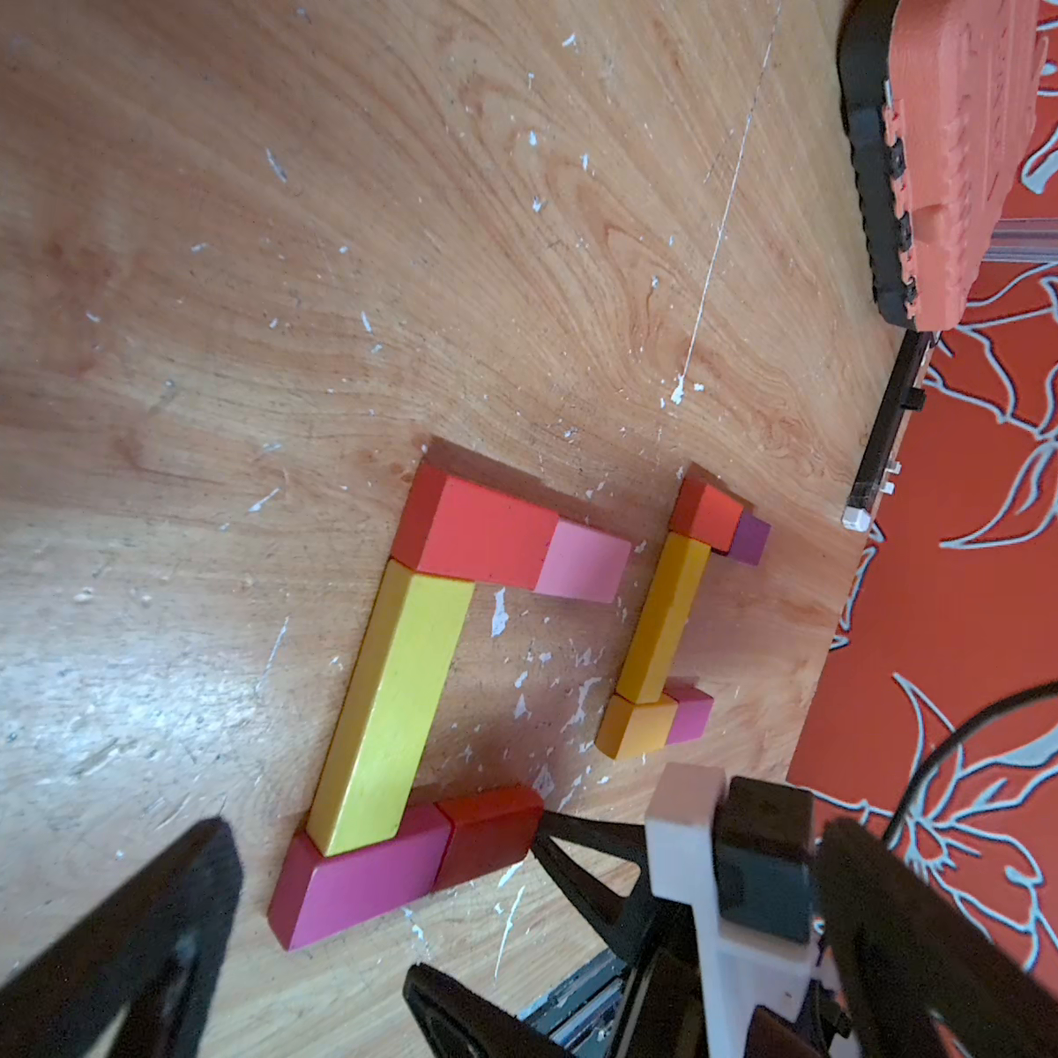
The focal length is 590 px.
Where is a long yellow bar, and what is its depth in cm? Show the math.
Pixel: (417, 619)
Opposite edges: (344, 852), (430, 576)
Apparent size = sqrt((430 - 344)^2 + (852 - 576)^2) = 289 px
Actual size ≈ 8.9 cm
Distance = focal length * actual size / apparent size = 590 * 8.9 / 289 = 18.2 cm
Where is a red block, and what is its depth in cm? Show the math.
Pixel: (470, 534)
Opposite edges: (460, 578), (490, 489)
Apparent size = sqrt((490 - 460)^2 + (578 - 489)^2) = 94 px
Actual size ≈ 2.9 cm
Distance = focal length * actual size / apparent size = 590 * 2.9 / 94 = 18.2 cm
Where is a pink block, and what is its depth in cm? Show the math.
Pixel: (329, 894)
Opposite edges: (270, 901), (451, 831)
Apparent size = sqrt((451 - 270)^2 + (901 - 831)^2) = 194 px
Actual size ≈ 6.5 cm
Distance = focal length * actual size / apparent size = 590 * 6.5 / 194 = 19.8 cm
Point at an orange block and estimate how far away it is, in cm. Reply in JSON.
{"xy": [704, 512], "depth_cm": 32.1}
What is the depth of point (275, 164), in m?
0.136
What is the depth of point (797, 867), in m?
0.185
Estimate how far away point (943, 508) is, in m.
0.734
